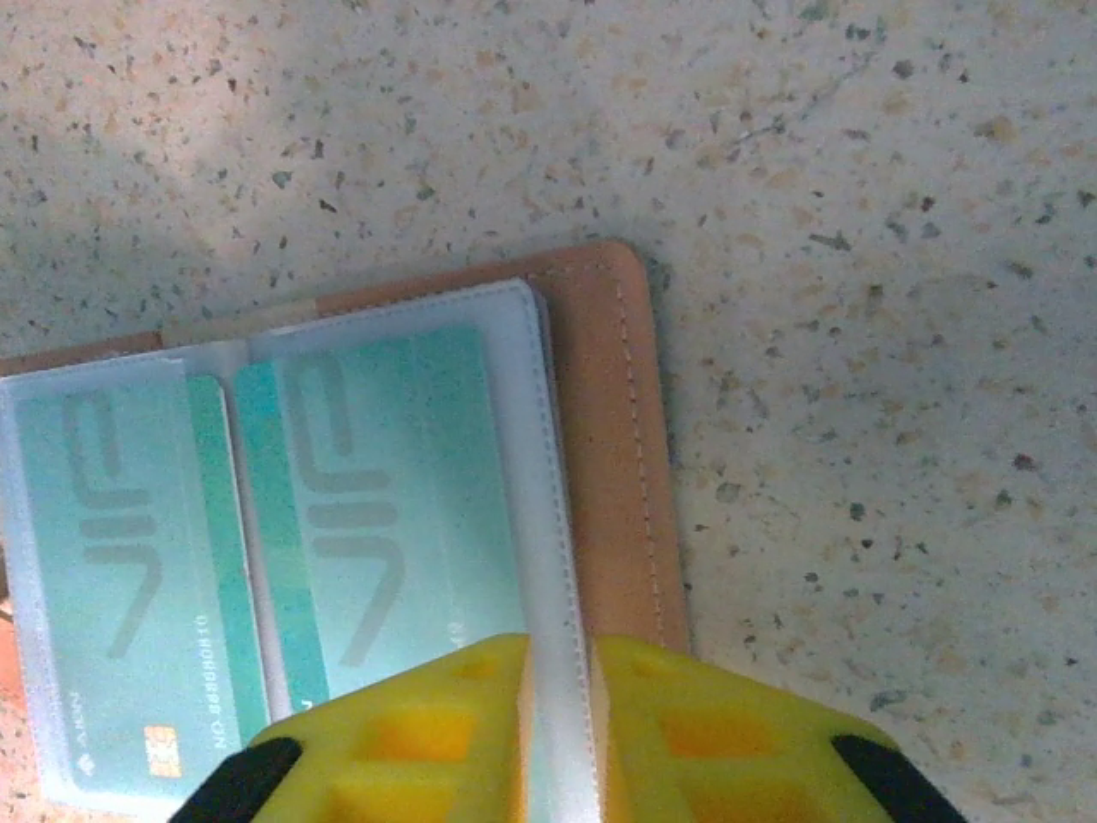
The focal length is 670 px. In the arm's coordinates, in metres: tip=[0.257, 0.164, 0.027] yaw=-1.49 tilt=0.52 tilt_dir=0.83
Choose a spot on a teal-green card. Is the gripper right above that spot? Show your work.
Teal-green card: at (374, 472)
Where the gripper would land: (591, 631)
Offset right in the image ≈ -0.036 m
Offset up in the image ≈ 0.024 m
Image right, in the arm's axes = (cos(yaw), sin(yaw)) = (cos(-1.49), sin(-1.49)) = (0.081, -0.997)
Image up, in the arm's axes = (-sin(yaw), cos(yaw)) = (0.997, 0.081)
Move = offset right × image right + offset up × image up = -0.036 × (0.081, -0.997) + 0.024 × (0.997, 0.081) = (0.021, 0.038) m
New position = tip + move = (0.257, 0.164) + (0.021, 0.038) = (0.278, 0.202) m
Distance to move = √(0.021² + 0.038²) = 0.043 m
Lined up (within 0.02 m)? 0.043 ≥ 0.02, so no
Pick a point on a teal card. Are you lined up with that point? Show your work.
Teal card: at (127, 467)
Where the gripper would land: (591, 631)
Offset right in the image ≈ -0.095 m
Offset up in the image ≈ 0.023 m
Image right, in the arm's axes = (cos(yaw), sin(yaw)) = (cos(-1.49), sin(-1.49)) = (0.081, -0.997)
Image up, in the arm's axes = (-sin(yaw), cos(yaw)) = (0.997, 0.081)
Move = offset right × image right + offset up × image up = -0.095 × (0.081, -0.997) + 0.023 × (0.997, 0.081) = (0.015, 0.097) m
New position = tip + move = (0.257, 0.164) + (0.015, 0.097) = (0.272, 0.261) m
Distance to move = √(0.015² + 0.097²) = 0.098 m
Lined up (within 0.02 m)? 0.098 ≥ 0.02, so no
